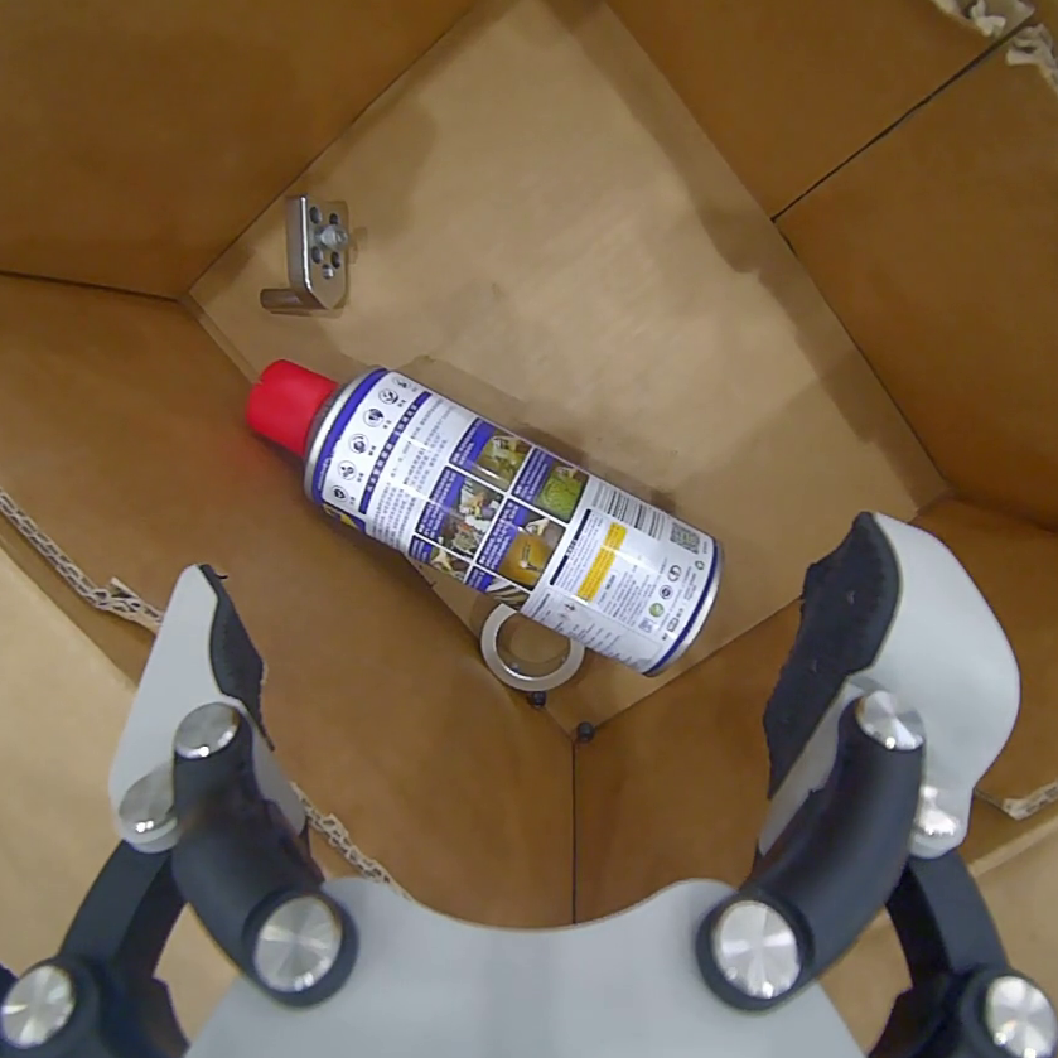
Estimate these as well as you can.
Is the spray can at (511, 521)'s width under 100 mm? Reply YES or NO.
YES
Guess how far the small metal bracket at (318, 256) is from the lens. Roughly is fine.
240 mm
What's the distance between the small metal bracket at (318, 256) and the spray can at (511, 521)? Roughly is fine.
135 mm
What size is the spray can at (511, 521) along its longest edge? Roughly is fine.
193 mm
